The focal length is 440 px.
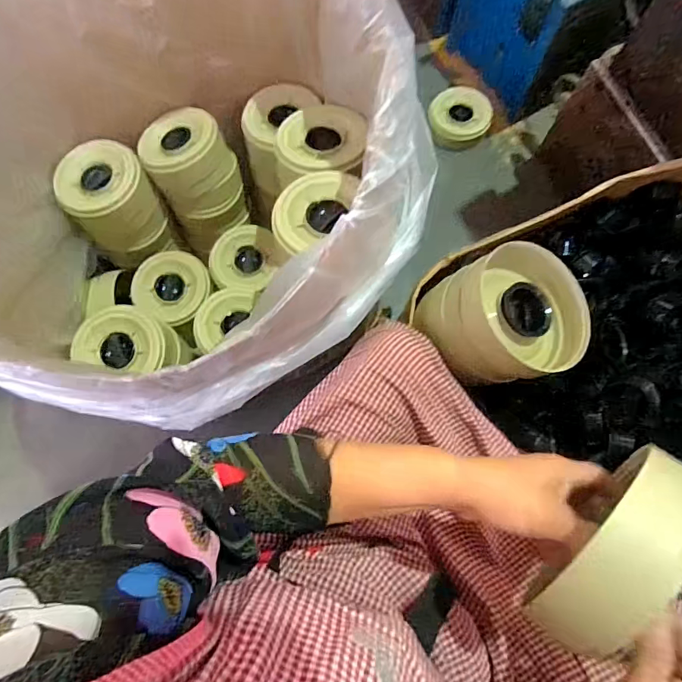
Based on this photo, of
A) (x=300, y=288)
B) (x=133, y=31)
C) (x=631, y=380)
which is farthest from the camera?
(x=133, y=31)

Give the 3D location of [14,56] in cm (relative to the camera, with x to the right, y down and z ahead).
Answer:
(-49.1, -42.3, 63.9)

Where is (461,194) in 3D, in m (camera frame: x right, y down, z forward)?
(0.293, -0.357, 1.107)

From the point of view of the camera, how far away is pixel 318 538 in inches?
18.39

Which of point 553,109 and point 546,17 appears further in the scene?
point 553,109

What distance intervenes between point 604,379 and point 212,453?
575 millimetres

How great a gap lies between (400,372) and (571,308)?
24.3 cm

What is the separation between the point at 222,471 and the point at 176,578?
0.297 feet

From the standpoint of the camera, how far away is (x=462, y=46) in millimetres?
1240

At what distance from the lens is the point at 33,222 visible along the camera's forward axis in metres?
0.702

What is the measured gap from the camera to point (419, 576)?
0.441 m

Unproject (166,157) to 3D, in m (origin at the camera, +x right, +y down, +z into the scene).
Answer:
(-0.332, -0.343, 0.813)

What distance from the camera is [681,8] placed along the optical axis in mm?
754

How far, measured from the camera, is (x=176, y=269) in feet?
2.915

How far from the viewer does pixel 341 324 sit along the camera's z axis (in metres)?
0.515

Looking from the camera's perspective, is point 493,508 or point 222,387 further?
point 222,387

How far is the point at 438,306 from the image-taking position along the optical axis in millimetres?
571

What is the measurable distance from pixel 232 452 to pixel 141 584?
123mm

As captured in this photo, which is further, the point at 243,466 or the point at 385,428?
the point at 385,428

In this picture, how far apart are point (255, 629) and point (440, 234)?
3.106 ft

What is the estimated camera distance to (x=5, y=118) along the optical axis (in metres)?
0.645

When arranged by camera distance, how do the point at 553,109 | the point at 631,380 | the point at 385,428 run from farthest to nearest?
the point at 553,109, the point at 631,380, the point at 385,428

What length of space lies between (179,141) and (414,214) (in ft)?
1.633
